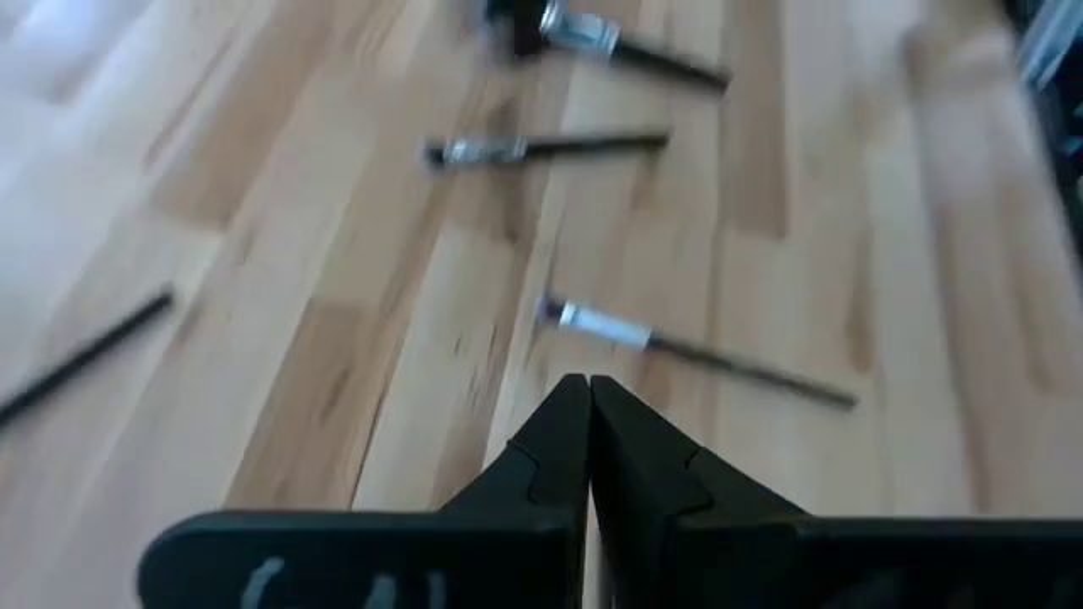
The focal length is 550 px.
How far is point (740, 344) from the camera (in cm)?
25.9
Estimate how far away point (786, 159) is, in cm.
31.5
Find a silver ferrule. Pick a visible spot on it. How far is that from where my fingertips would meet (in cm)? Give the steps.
Where the fingertips would meet: pixel (596, 406), depth ≈ 11.0 cm
Silver ferrule: pixel (584, 320), depth ≈ 24.7 cm
Forward = object depth - fingertip depth = 24.7 - 11.0 = 13.7 cm
Right of the fingertips ≈ 0.8 cm
Down from the fingertips ≈ -1.5 cm
Straight-line distance = √(forward² + right² + down²) = √(13.7² + 0.8² + (-1.5)²) = 13.8 cm
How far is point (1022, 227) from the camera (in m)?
0.33
